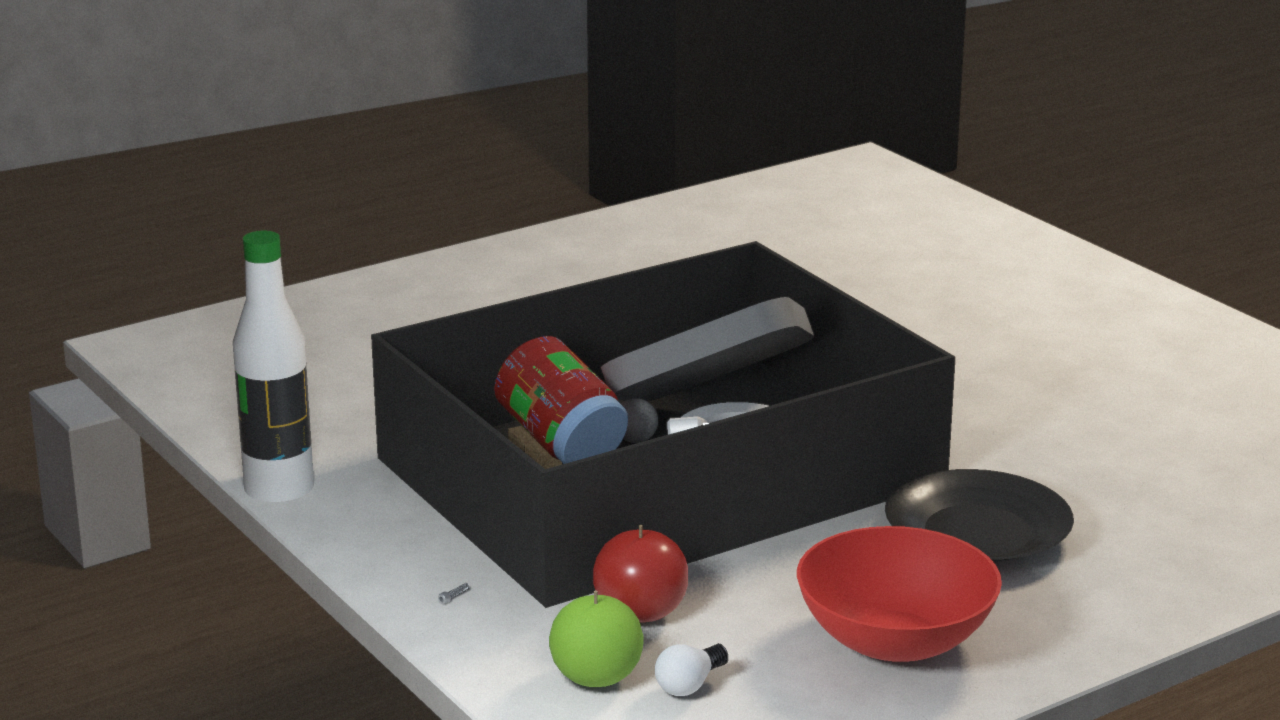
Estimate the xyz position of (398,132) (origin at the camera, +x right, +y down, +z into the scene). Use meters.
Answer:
(-0.483, -0.455, 4.890)

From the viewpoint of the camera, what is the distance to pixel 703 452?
1953mm

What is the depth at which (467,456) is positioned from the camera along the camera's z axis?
198.9 centimetres

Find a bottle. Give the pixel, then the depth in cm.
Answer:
(271, 381), 203.6 cm

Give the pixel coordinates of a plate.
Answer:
(983, 510)

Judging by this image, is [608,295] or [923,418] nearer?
[923,418]

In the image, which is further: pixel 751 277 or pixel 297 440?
pixel 751 277

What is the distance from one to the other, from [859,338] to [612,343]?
23.1 centimetres

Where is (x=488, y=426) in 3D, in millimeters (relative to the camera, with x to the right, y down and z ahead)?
(-121, 53, 1947)

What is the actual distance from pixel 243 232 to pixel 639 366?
96.16 inches

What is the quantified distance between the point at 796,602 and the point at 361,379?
56.0cm

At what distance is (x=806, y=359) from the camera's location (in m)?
2.257

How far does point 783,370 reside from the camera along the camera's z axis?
229.6 cm

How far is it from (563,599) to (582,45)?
3379 mm

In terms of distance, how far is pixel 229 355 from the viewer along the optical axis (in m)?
2.350

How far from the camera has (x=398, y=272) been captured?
8.307ft

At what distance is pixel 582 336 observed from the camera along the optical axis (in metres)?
2.221

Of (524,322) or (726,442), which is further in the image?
(524,322)

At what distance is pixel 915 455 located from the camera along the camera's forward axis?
208.2 cm
